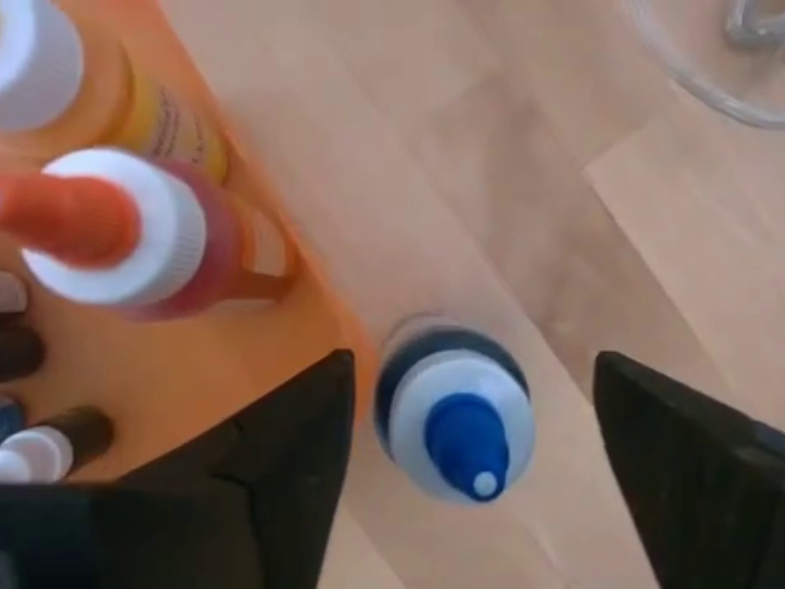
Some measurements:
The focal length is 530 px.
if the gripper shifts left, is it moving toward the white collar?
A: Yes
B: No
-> A
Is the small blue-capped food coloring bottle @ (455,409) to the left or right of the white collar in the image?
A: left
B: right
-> B
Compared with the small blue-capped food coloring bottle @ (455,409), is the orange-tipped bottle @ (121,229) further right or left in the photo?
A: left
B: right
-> A
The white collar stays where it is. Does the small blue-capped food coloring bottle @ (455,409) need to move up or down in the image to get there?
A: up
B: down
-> A
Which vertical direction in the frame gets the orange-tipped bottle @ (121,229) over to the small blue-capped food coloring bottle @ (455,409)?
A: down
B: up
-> A
